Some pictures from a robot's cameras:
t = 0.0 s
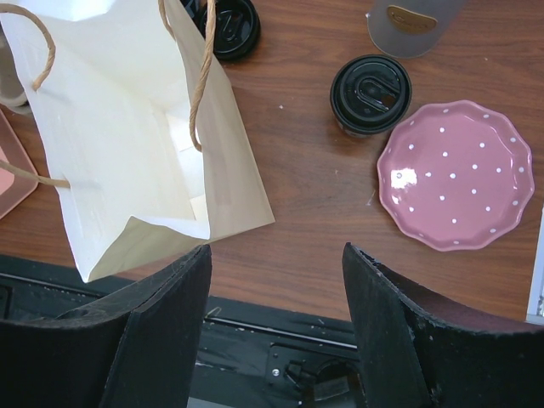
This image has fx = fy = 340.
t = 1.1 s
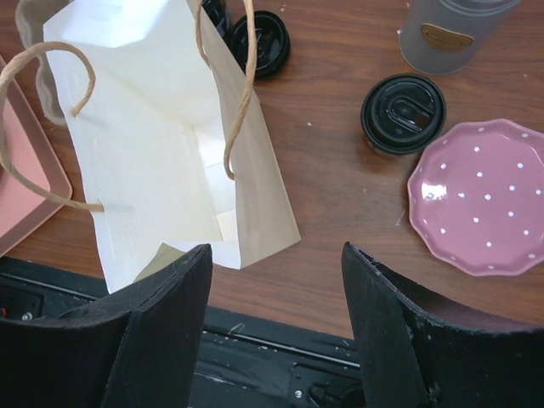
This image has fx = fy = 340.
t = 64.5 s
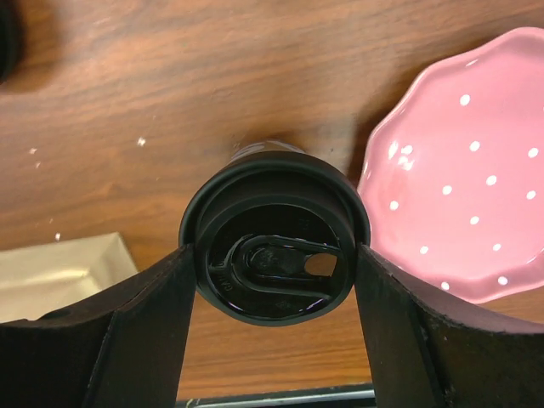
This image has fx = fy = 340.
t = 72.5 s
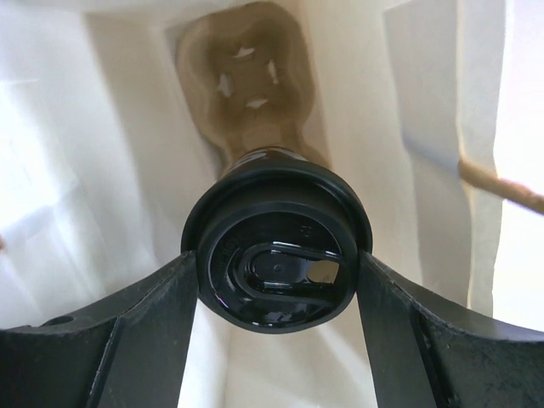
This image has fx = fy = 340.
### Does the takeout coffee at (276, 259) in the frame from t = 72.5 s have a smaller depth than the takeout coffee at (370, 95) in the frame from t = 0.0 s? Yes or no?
Yes

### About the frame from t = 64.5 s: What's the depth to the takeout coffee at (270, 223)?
About 14 cm

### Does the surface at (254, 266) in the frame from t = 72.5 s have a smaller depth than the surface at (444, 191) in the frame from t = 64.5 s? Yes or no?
Yes

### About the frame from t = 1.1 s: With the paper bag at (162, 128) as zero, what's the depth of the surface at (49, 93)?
About 9 cm

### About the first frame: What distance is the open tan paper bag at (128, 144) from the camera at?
About 35 cm

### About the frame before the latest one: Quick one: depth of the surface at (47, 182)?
About 26 cm

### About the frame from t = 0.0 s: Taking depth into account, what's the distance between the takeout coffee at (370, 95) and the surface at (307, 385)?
About 38 cm

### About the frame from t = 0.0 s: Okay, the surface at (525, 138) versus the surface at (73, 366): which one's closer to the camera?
The surface at (73, 366)

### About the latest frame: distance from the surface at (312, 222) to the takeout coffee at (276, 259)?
About 2 cm

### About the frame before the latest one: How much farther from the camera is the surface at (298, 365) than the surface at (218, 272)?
About 20 cm

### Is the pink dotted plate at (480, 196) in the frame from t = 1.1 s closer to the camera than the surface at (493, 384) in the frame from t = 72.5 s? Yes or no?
No

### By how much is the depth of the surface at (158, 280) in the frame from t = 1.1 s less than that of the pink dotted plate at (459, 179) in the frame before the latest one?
14 cm

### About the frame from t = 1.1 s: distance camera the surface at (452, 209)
About 43 cm

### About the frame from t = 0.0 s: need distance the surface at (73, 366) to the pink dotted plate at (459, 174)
About 49 cm

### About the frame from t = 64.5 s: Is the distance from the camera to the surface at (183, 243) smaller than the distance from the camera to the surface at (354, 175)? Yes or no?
Yes

